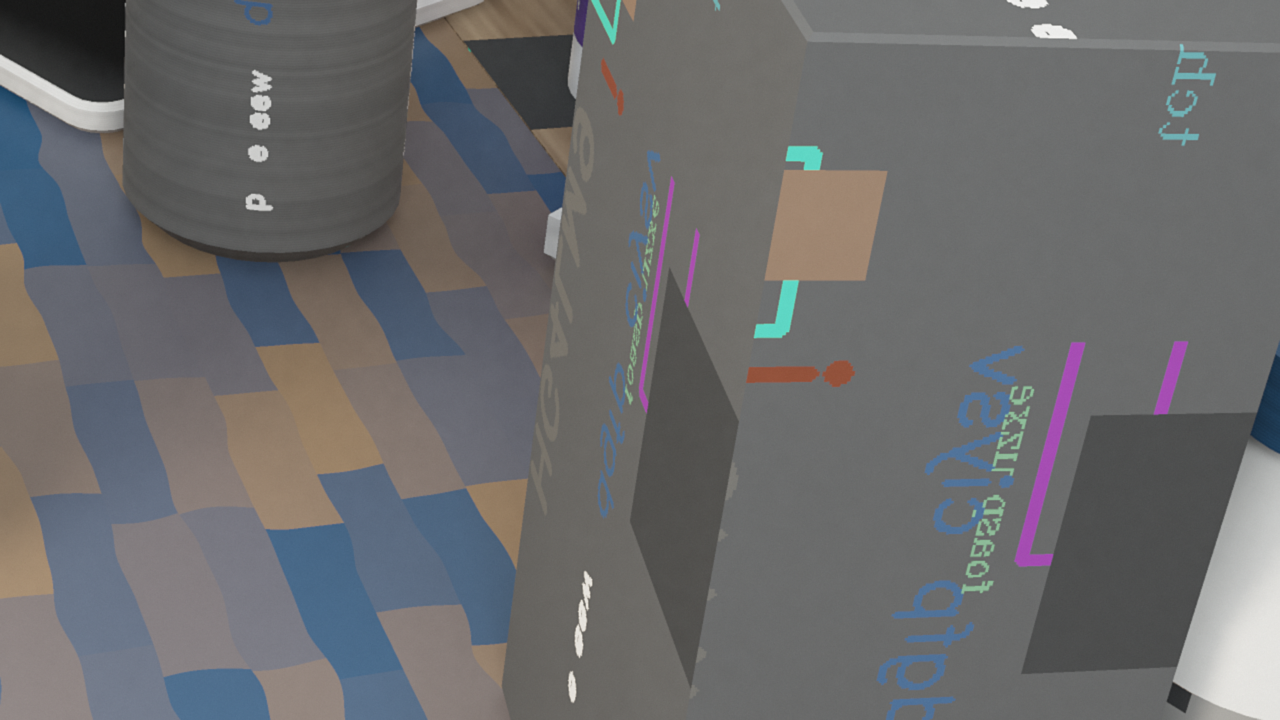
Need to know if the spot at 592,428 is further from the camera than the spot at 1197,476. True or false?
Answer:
True.
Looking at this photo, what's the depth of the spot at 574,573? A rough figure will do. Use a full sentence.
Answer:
From the lens, the spot at 574,573 is about 38 cm away.
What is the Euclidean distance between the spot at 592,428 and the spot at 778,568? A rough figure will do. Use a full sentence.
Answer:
The spot at 592,428 and the spot at 778,568 sit about 7 cm from each other.
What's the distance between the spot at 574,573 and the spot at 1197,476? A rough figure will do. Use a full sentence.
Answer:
Measured point to point, the spot at 574,573 and the spot at 1197,476 are 11 cm apart.
